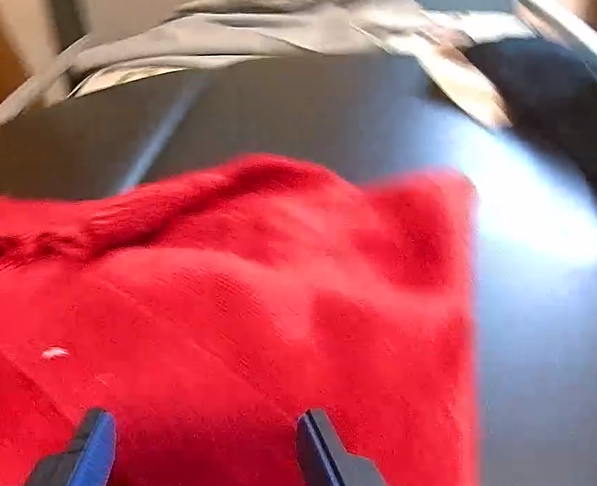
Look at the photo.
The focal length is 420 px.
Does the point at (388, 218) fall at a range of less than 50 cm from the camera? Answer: yes
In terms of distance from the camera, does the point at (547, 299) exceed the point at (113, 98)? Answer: no
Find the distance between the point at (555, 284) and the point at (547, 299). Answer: 1.3 cm
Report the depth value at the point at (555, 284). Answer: 23.7 cm
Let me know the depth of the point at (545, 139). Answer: 32.1 cm
